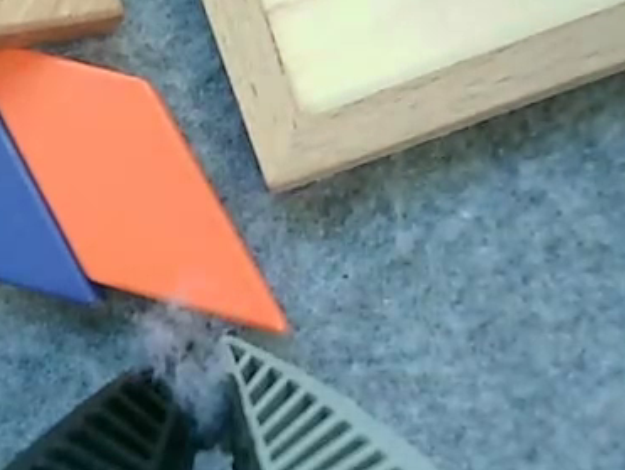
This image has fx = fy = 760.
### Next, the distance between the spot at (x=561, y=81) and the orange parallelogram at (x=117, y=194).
7.4 cm

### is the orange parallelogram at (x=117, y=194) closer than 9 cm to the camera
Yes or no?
no

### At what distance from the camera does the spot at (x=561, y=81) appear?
12.5 cm

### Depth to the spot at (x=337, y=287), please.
13.3 cm

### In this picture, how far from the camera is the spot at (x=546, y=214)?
13.3 cm

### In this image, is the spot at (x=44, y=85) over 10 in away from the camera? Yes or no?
no

